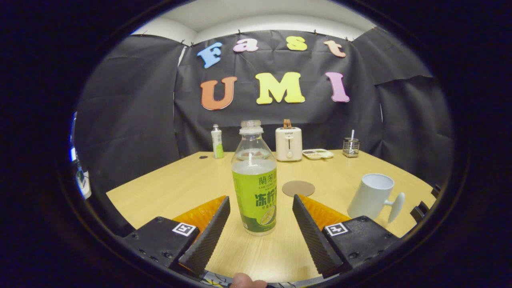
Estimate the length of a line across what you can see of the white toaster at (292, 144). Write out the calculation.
Real size ≈ 12.0 cm
Edges: (276, 144), (302, 144)
Size in the image = 302 − 276 = 26 px
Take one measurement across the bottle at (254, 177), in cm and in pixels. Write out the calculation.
Real size ≈ 5.2 cm
Edges: (233, 180), (276, 175)
Size in the image = √((276 − 233)² + (180 − 175)²) = 43 px
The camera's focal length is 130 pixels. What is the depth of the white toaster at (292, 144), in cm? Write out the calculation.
Depth = focal length × real size / size in the image = 130 × 12.0 / 26 = 60.0 cm
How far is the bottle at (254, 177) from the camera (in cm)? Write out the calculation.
Depth = focal length × real size / size in the image = 130 × 5.2 / 43 = 15.7 cm
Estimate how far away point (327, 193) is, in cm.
29.1
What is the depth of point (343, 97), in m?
0.73
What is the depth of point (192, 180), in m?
0.40
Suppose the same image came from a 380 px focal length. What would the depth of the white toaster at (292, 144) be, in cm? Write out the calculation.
Depth = focal length × real size / size in the image = 380 × 12.0 / 26 = 175.4 cm
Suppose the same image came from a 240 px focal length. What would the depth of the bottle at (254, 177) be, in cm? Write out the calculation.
Depth = focal length × real size / size in the image = 240 × 5.2 / 43 = 29.0 cm
